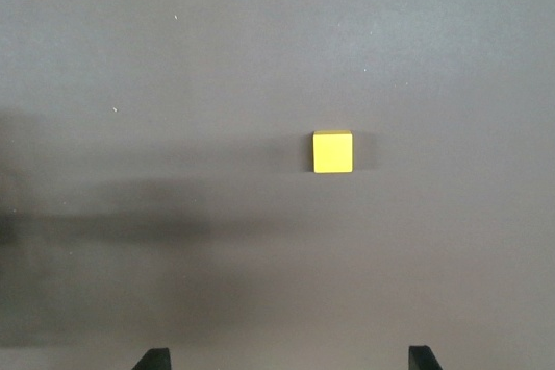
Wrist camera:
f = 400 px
* **the block at (333,151) left-right relation to gripper:** right
* **Wrist-cam up/down from the gripper's centerline toward the block at (333,151):** up
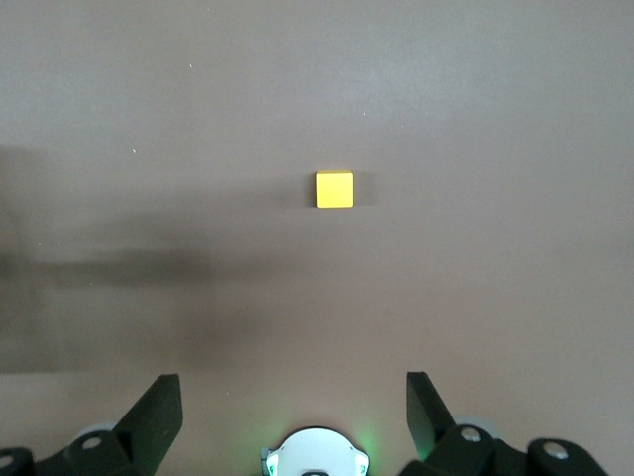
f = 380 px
* **the block at (334,191) left-right relation to gripper:** right
* **Wrist-cam up/down from the gripper's centerline toward the block at (334,191):** up
